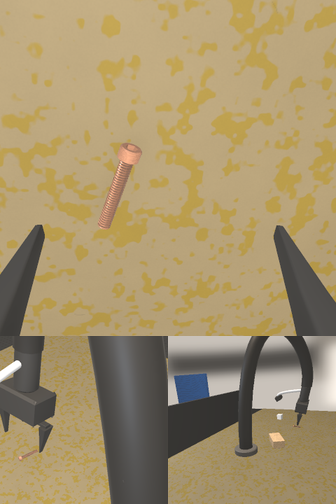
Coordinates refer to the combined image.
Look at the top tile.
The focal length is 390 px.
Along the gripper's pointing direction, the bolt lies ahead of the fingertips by 0.019 metres.
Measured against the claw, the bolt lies left.
